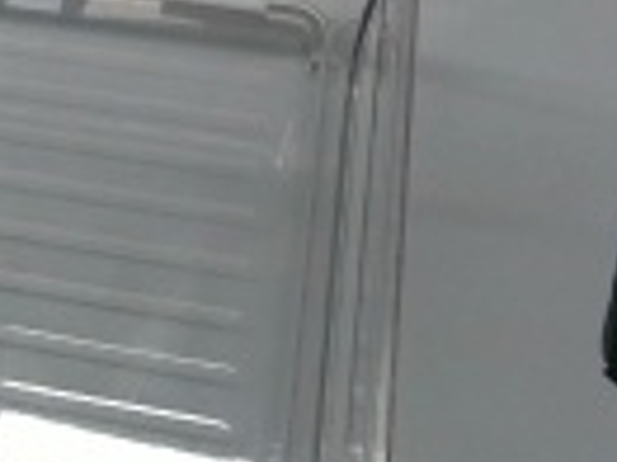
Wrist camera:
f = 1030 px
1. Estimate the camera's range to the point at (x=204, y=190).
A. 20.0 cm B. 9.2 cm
A. 20.0 cm
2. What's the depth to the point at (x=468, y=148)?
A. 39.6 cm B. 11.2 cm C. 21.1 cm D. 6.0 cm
C. 21.1 cm
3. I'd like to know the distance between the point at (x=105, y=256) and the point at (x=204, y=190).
2.3 cm.
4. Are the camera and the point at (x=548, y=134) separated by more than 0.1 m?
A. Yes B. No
A. Yes
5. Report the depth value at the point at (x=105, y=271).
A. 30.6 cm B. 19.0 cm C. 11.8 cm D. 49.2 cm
B. 19.0 cm
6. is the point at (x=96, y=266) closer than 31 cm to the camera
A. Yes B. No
A. Yes
